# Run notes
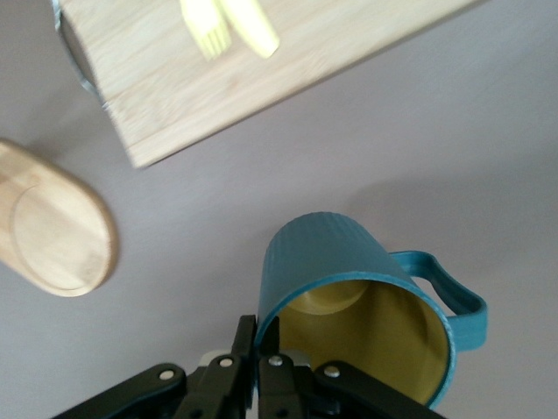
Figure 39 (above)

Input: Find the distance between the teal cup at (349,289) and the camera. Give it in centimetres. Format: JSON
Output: {"answer_cm": 22}
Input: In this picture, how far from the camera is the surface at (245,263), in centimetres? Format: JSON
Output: {"answer_cm": 33}
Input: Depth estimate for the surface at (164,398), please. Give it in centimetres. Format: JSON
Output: {"answer_cm": 10}
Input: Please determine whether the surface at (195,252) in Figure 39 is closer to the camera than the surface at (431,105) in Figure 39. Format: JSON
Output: {"answer": false}
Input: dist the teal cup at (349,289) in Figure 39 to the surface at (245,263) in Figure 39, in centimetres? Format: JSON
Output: {"answer_cm": 13}
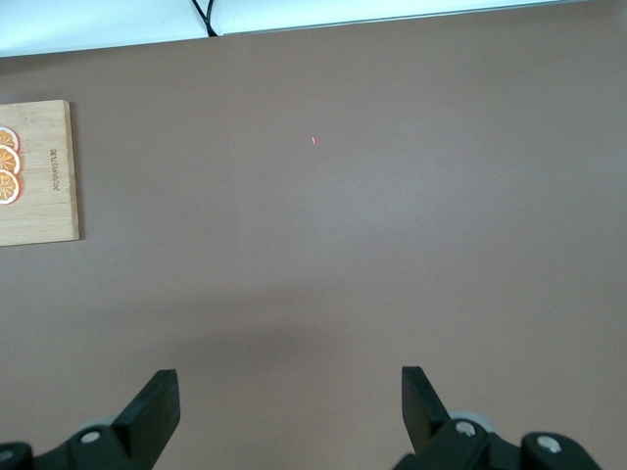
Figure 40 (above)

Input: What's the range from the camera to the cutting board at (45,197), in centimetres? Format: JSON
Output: {"answer_cm": 63}
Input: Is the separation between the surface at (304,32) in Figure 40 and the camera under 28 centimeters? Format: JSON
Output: {"answer": false}
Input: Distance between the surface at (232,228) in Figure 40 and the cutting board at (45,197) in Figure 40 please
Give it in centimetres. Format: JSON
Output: {"answer_cm": 32}
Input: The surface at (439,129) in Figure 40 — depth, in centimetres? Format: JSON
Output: {"answer_cm": 64}
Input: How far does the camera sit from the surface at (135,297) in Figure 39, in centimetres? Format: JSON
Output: {"answer_cm": 37}
